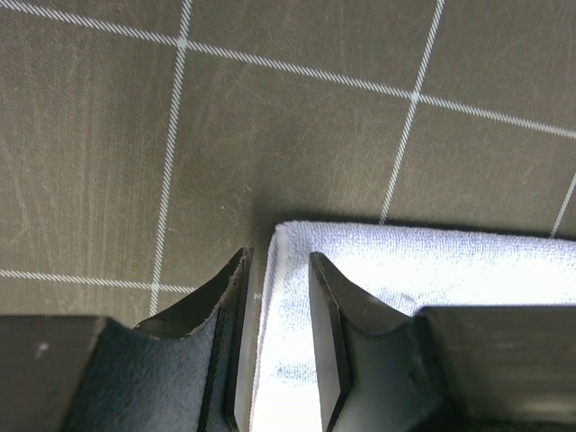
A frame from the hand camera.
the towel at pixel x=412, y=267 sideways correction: 6.6 cm right
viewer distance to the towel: 17.8 cm
